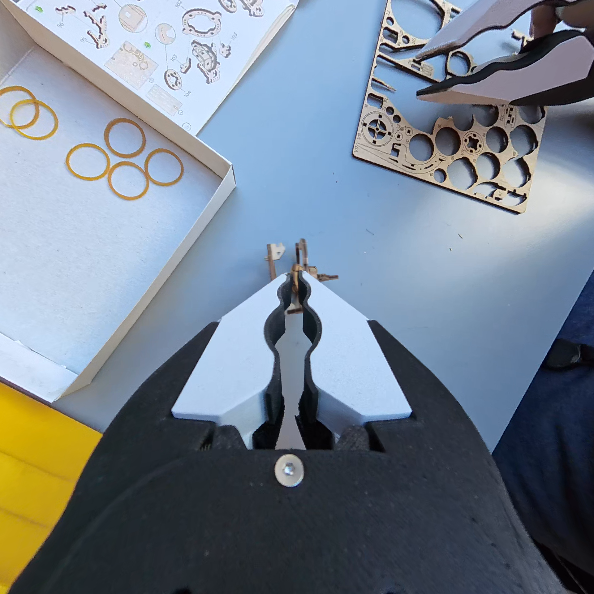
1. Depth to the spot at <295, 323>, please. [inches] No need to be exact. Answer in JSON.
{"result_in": 8}
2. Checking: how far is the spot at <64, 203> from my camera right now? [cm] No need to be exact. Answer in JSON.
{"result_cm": 18}
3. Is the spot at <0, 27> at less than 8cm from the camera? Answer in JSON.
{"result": false}
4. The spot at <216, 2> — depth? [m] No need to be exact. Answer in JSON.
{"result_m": 0.19}
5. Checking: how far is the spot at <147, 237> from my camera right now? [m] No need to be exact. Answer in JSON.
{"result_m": 0.19}
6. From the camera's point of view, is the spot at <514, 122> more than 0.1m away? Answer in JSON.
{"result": true}
